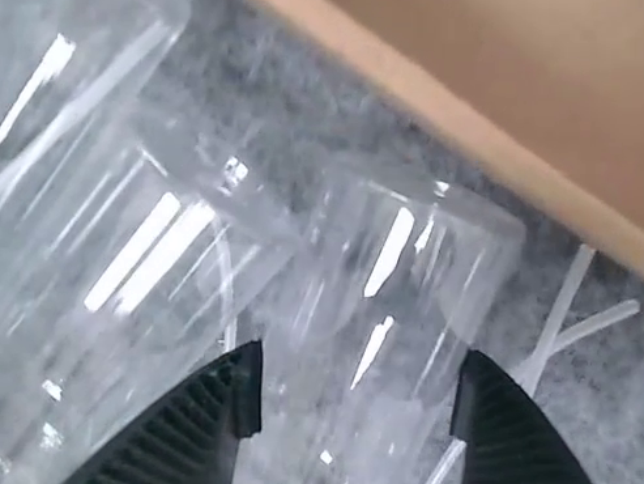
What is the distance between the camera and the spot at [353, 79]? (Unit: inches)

~5.3 inches

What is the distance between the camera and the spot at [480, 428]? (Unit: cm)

~10.4 centimeters

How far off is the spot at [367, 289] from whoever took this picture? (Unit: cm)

~14.6 centimeters

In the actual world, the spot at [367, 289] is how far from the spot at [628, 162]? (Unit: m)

~0.066 meters

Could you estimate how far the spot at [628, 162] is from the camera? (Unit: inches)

~5.3 inches

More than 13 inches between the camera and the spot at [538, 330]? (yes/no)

no

